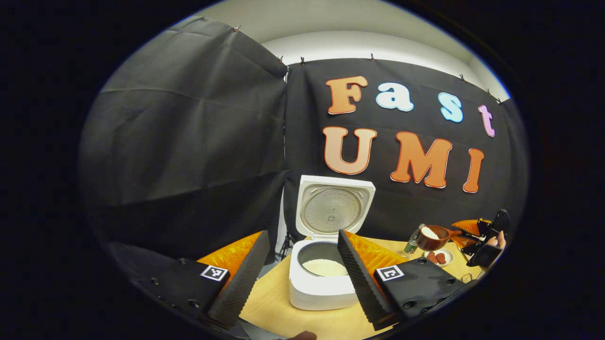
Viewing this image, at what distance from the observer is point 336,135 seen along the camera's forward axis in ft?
3.034

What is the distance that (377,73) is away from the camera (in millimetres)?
727

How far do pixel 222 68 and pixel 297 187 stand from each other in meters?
1.025

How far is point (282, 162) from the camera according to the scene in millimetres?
1152

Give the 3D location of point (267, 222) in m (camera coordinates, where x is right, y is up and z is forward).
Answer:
(-0.272, -0.444, 1.102)

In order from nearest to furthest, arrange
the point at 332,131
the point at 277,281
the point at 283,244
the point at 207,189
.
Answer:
the point at 277,281, the point at 207,189, the point at 332,131, the point at 283,244

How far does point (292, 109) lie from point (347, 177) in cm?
71.6

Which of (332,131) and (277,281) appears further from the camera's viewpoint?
(332,131)

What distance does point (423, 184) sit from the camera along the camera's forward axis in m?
0.645

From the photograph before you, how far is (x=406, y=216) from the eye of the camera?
69.7 cm

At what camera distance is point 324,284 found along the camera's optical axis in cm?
25.1

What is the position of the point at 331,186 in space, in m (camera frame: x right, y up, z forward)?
(0.087, -0.050, 0.448)

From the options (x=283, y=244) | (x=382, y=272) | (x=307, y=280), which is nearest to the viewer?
(x=382, y=272)

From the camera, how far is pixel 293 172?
3.748ft

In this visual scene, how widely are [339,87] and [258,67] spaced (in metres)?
0.580

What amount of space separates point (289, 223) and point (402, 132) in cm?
114.6

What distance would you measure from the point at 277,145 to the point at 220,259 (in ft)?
3.355

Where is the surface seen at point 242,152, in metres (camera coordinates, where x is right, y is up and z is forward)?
(-0.314, 0.115, 0.737)

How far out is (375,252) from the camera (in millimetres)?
94

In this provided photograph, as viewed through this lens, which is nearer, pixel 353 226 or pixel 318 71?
pixel 353 226

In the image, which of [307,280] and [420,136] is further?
[420,136]

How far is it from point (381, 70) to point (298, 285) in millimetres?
1303

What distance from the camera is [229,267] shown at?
75 mm
